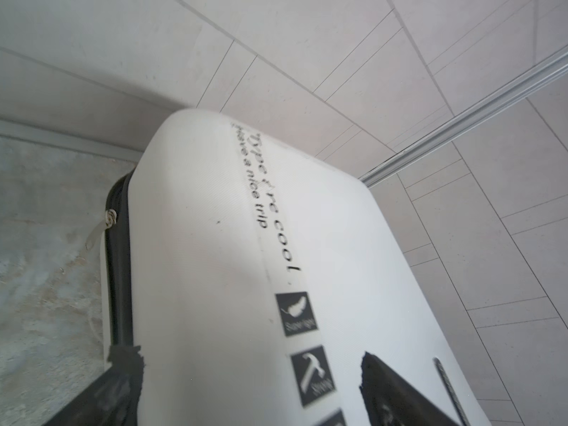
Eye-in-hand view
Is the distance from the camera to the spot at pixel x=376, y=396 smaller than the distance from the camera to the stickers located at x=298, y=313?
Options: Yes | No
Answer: Yes
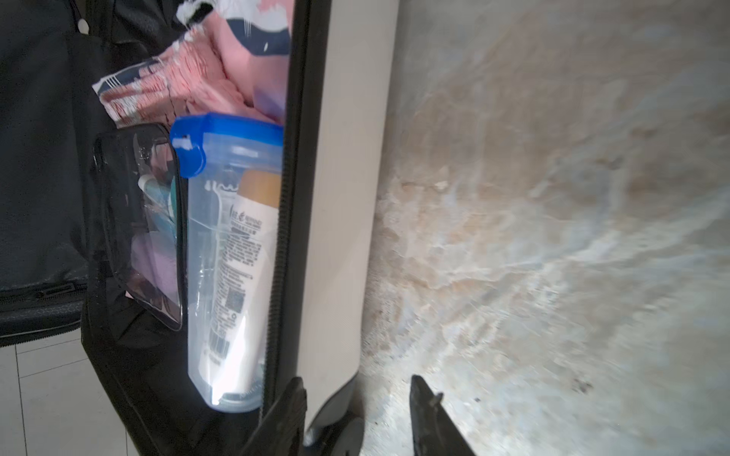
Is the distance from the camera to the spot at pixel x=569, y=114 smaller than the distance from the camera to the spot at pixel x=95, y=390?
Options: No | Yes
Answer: Yes
